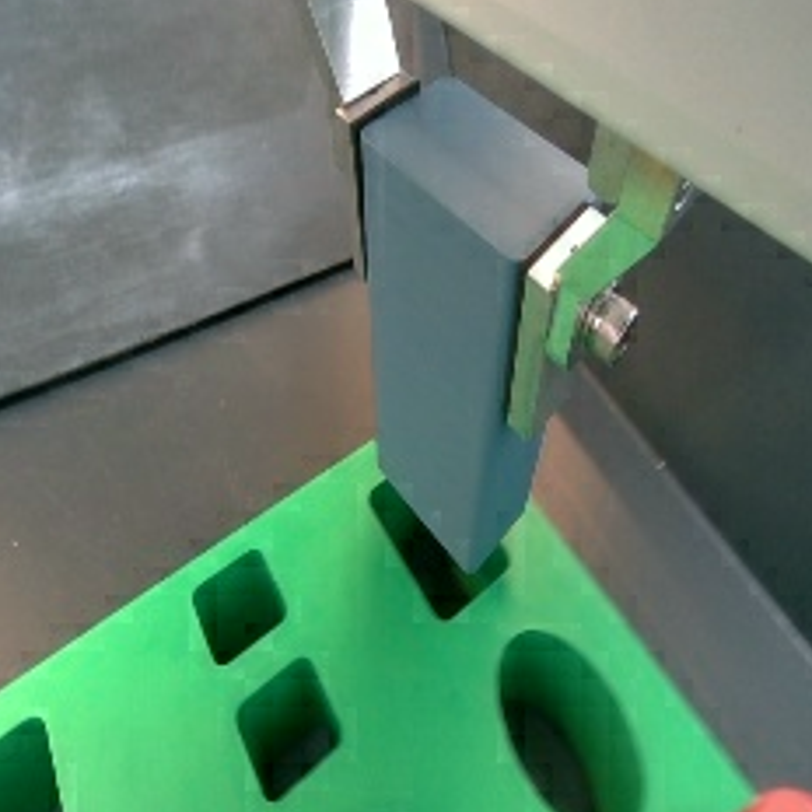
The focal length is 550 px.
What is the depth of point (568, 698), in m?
0.207
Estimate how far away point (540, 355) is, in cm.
11.7
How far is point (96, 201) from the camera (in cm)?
31.1
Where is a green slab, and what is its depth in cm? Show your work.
Location: (166, 722)
Edge pixels: (50, 661), (652, 661)
Apparent size = 652 - 50 = 602 px
Real size ≈ 20.5 cm
Distance = focal length × real size / apparent size = 550 × 20.5 / 602 = 18.7 cm
